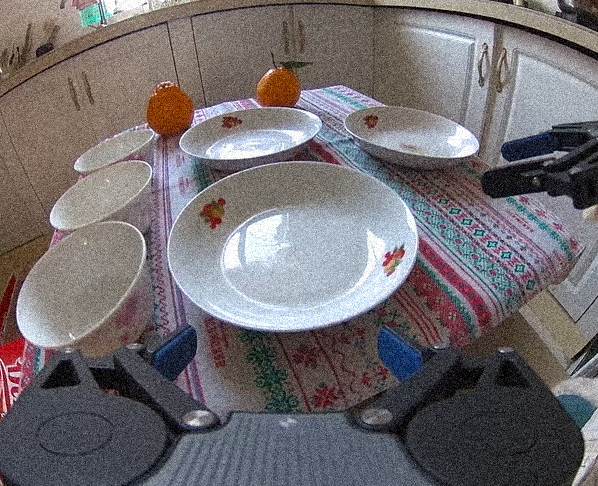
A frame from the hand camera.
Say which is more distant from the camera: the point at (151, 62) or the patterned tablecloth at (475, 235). the point at (151, 62)
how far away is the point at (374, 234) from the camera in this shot 0.238 m
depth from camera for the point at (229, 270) 0.221 m
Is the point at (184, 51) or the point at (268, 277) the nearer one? the point at (268, 277)
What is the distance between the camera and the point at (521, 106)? 0.626 m
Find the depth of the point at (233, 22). 0.894 m
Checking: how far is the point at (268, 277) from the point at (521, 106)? 0.878 m
